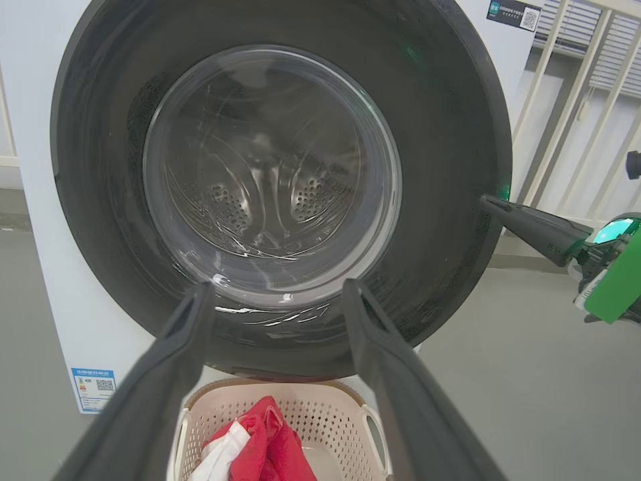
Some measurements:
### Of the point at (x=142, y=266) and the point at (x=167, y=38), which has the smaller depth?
the point at (x=167, y=38)

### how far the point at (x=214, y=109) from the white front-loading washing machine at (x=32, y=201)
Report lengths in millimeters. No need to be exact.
251mm

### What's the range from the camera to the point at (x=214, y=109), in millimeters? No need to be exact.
372mm

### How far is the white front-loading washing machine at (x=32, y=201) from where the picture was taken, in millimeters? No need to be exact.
356mm

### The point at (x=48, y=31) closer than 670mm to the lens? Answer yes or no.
yes

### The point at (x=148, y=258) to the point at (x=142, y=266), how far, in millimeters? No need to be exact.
12mm

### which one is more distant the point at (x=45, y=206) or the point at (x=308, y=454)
the point at (x=308, y=454)

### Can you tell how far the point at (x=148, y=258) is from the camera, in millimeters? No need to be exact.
395mm

